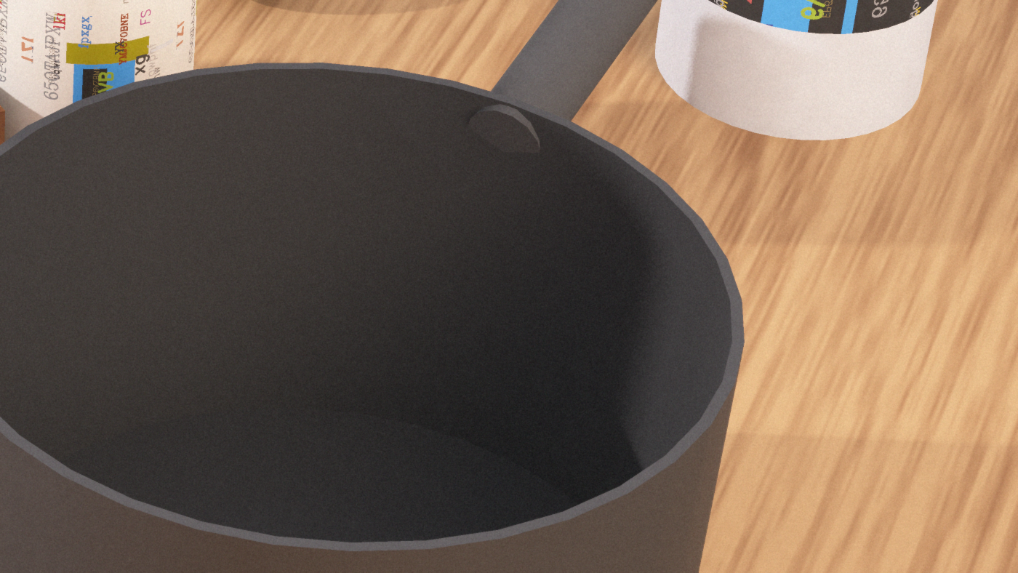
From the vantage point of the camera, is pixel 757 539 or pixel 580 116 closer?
pixel 757 539

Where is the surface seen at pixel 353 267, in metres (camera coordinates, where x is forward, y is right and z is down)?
(1.029, -0.043, -0.005)

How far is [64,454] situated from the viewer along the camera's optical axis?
40.43 inches

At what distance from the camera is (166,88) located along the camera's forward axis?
0.982m

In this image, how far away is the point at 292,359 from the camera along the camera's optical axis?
1.046 meters

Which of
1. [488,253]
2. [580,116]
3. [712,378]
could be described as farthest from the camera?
[580,116]

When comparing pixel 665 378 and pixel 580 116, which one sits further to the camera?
pixel 580 116

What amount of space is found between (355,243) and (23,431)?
0.103m

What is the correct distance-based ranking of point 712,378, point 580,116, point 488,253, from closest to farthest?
point 712,378, point 488,253, point 580,116

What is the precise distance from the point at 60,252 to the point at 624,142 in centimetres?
25.6

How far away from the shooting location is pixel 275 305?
103.5 cm

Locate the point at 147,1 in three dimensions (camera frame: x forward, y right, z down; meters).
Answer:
(1.078, -0.104, -0.082)

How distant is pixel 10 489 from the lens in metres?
0.863

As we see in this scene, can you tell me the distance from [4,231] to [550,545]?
0.190m

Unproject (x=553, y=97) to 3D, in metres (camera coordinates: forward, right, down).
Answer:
(0.996, 0.012, -0.050)

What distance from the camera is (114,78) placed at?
1088 millimetres

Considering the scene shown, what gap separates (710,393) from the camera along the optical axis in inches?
37.18

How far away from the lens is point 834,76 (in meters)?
1.187

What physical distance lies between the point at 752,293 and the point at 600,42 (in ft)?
0.466

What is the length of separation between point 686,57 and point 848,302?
11.7 cm

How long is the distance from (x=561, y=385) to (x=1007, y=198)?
0.733 ft

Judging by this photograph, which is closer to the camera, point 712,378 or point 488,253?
point 712,378

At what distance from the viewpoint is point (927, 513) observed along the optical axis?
105.1 centimetres
